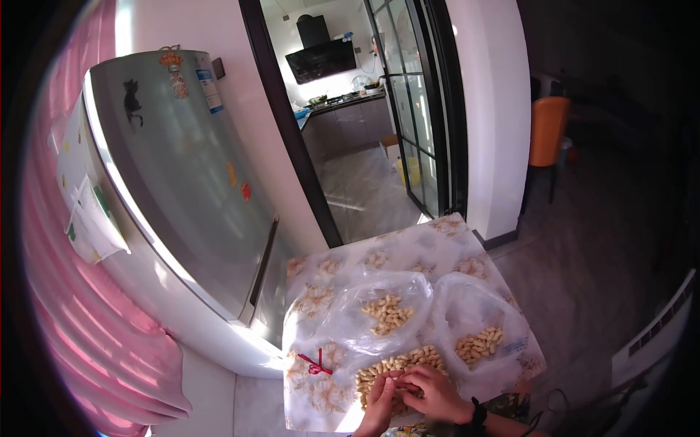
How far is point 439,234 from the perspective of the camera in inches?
27.99

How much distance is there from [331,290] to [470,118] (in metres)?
0.908

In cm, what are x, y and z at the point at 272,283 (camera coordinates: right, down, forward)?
(-28.9, 22.5, 65.1)

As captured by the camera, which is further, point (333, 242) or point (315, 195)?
point (333, 242)

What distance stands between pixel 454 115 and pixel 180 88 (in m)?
1.025

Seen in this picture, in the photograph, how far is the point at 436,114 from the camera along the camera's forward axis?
3.053 feet

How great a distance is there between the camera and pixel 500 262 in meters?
1.156

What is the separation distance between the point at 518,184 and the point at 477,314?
0.860 meters

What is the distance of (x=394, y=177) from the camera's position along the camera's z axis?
2.238 meters

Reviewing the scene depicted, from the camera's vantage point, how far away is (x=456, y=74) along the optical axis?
0.749 metres

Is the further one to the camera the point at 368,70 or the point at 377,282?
the point at 368,70

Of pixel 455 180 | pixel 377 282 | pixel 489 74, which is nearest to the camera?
pixel 377 282

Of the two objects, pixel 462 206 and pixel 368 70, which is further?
pixel 368 70

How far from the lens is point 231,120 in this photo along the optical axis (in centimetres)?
70.3

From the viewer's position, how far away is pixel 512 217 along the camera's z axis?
43.05 inches

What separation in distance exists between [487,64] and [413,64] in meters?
0.702

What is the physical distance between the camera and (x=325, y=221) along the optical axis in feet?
3.477

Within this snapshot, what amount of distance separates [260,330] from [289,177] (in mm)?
612

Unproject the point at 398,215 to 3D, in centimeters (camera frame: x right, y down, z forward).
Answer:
(29.1, 1.3, 181.8)

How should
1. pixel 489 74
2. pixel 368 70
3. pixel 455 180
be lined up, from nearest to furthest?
1. pixel 489 74
2. pixel 455 180
3. pixel 368 70

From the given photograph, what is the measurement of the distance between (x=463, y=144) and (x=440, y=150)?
0.403 ft

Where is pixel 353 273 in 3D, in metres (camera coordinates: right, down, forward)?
(-0.029, 0.186, 0.675)

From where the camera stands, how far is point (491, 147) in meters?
0.861
